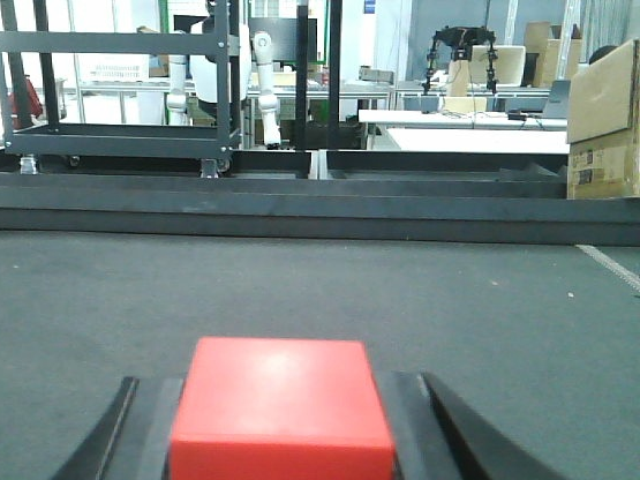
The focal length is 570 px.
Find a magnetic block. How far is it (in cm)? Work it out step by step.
Position in the image: (277, 460)
Edge pixels: (170, 445), (394, 445)
Span in pixels = 394 − 170 = 224 px
Actual span ≈ 3.3 cm
Depth = focal length × actual span / span in pixels = 570 × 3.3 / 224 = 8.4 cm
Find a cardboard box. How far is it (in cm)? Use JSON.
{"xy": [607, 117], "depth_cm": 95.8}
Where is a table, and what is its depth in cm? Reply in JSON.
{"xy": [501, 310], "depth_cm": 71.9}
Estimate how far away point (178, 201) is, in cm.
96.5
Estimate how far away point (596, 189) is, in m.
1.010
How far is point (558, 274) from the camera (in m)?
0.832
